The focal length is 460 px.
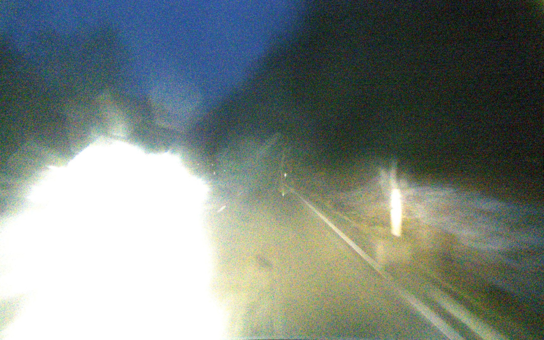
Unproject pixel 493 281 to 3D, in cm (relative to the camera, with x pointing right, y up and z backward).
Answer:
(318, -159, -668)

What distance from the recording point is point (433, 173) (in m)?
18.0

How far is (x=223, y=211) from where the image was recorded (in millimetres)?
17071

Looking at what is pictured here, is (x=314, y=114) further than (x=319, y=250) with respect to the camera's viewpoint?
Yes

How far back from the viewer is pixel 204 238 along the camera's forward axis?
10294 millimetres

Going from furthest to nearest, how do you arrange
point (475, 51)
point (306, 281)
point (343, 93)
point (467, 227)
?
point (343, 93) > point (475, 51) > point (467, 227) > point (306, 281)

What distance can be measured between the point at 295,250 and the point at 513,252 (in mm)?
3873

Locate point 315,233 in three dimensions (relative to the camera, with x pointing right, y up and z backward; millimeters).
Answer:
(946, -1533, -11175)

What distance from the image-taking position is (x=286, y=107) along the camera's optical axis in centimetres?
5440

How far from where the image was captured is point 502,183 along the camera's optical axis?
1301 centimetres

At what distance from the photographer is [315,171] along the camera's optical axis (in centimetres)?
6150

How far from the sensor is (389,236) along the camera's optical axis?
10.1 metres

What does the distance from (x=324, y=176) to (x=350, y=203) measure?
110ft

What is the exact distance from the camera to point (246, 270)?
7.13 metres

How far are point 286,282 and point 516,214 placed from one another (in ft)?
21.0

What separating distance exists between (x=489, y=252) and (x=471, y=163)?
8.46 metres

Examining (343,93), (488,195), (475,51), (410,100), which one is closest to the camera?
(488,195)

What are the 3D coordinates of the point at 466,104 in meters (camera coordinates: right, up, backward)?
(6.99, 2.21, -16.84)

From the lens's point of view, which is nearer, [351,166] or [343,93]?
[343,93]

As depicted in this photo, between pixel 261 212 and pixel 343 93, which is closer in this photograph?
pixel 261 212

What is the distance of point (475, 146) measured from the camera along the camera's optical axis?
14433mm

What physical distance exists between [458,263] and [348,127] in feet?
109

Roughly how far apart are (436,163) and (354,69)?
54.0 ft
